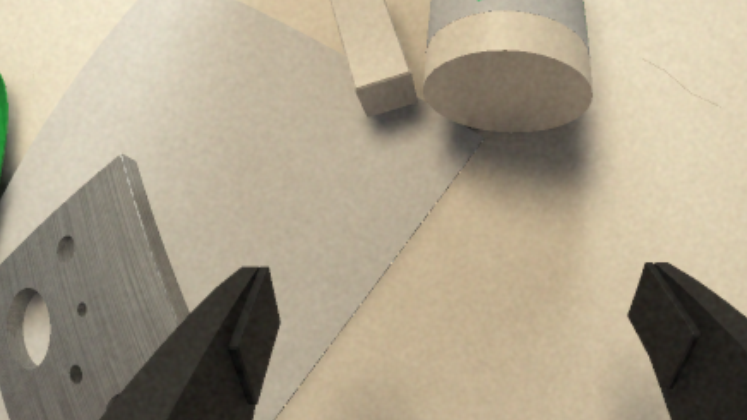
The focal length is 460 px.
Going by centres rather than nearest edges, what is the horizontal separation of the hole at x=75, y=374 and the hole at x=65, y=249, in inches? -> 2.4 inches
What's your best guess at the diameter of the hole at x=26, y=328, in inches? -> 1.7 inches
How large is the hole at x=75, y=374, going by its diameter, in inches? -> 0.4 inches
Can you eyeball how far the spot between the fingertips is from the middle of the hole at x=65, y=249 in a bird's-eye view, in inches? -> 7.5 inches
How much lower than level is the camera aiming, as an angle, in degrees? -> 72 deg
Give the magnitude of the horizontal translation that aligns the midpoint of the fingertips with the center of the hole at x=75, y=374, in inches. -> 7.1 inches
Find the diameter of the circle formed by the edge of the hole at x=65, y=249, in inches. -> 0.6 inches
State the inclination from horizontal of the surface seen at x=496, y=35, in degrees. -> 11 deg
